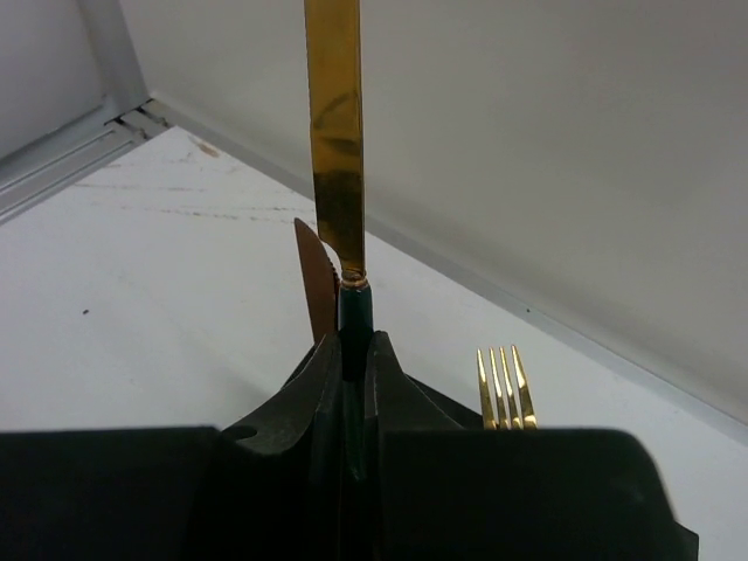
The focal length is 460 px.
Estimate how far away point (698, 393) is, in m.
0.398
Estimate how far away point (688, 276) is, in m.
0.339
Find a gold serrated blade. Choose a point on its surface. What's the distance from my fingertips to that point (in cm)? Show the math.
Where the fingertips would meet: pixel (360, 343), depth: about 14.9 cm
Gold serrated blade: pixel (333, 35), depth: about 10.2 cm
Forward = object depth - fingertip depth = 10.2 - 14.9 = -4.7 cm
Right of the fingertips: about -0.4 cm
Down from the fingertips: about -7.5 cm
Total distance = sqrt(forward^2 + right^2 + down^2) = sqrt((-4.7)^2 + (-0.4)^2 + (-7.5)^2) = 8.9 cm
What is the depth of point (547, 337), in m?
0.402
